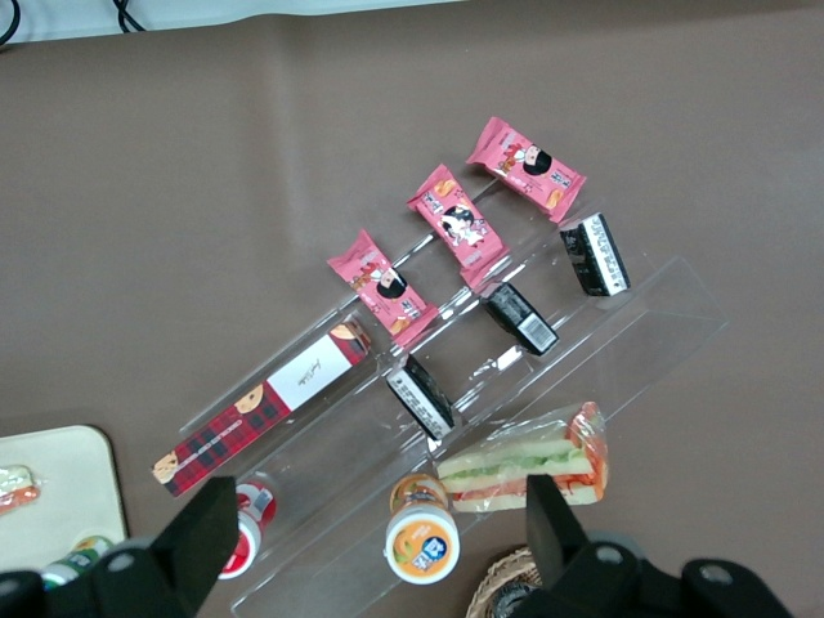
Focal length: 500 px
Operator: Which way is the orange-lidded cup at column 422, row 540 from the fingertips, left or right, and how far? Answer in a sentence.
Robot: To line the gripper up with the orange-lidded cup at column 422, row 540, it needs to move 13 millimetres right.
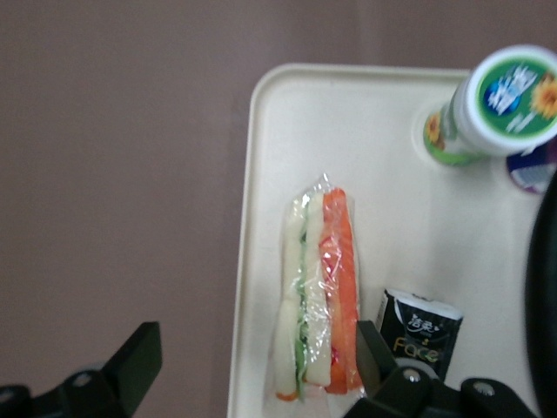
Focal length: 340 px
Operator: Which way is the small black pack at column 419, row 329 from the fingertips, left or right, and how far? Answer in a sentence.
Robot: To line the gripper up with the small black pack at column 419, row 329, it needs to move 105 millimetres right.
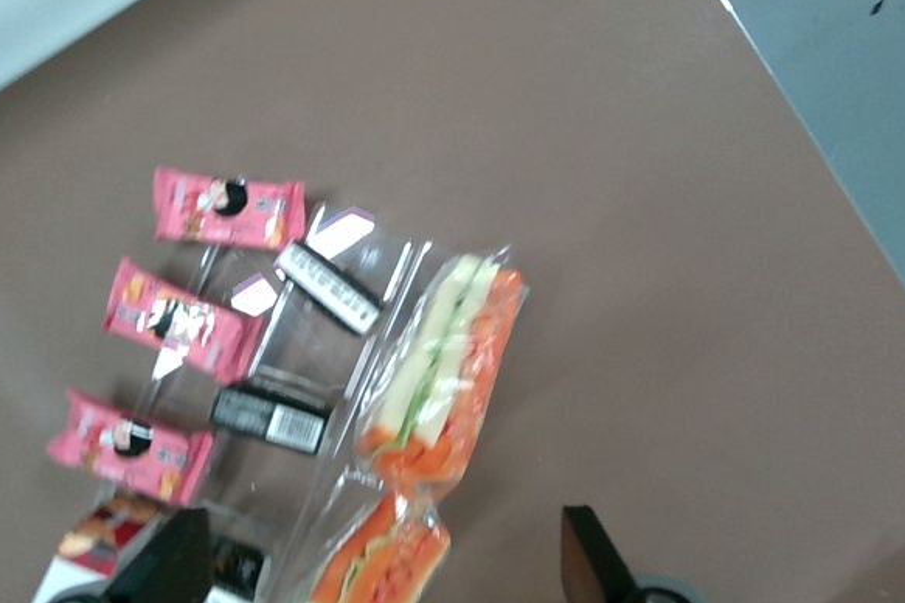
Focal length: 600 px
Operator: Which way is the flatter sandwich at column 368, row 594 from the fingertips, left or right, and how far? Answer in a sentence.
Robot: To line the gripper up with the flatter sandwich at column 368, row 594, it needs to move 20 millimetres left.
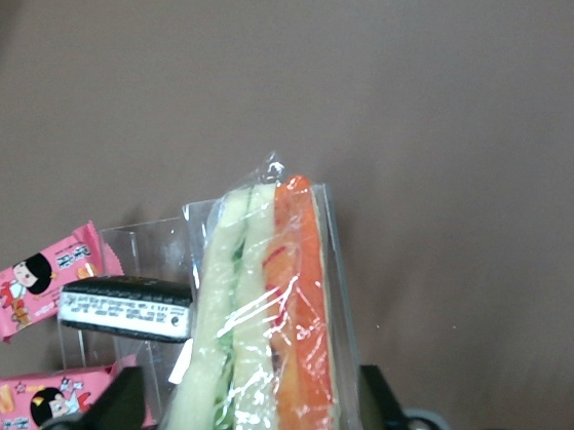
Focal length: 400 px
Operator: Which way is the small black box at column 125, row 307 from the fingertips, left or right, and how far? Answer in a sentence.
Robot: To line the gripper up with the small black box at column 125, row 307, it needs to move 76 millimetres left.
